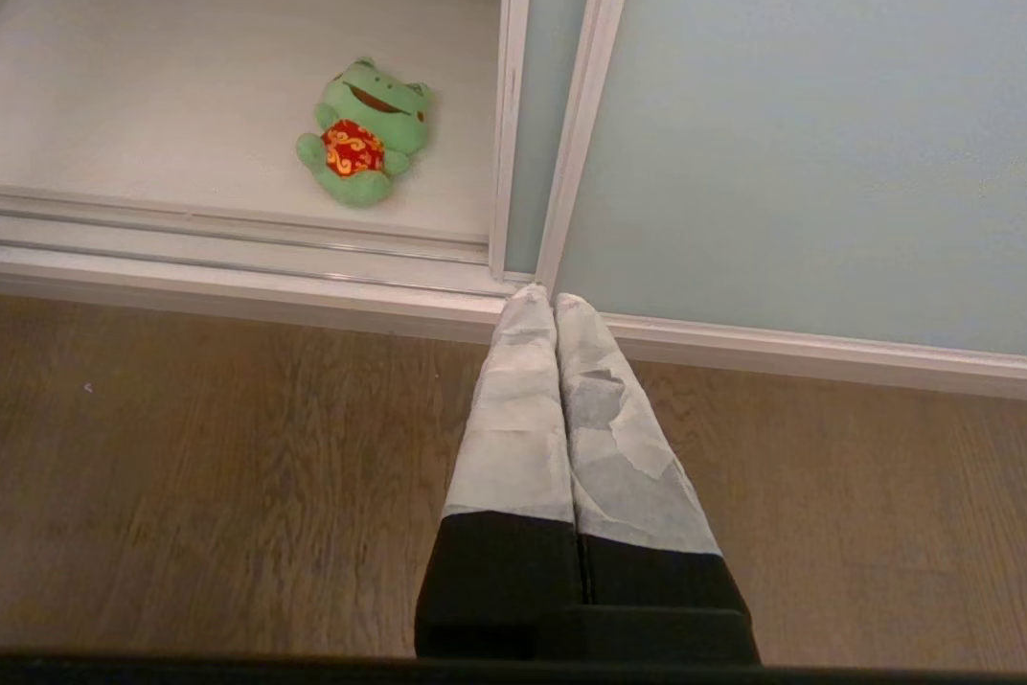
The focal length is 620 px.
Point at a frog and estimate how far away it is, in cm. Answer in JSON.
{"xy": [371, 113], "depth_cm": 70.5}
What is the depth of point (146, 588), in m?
0.630
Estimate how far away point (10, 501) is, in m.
0.658
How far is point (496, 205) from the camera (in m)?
0.593
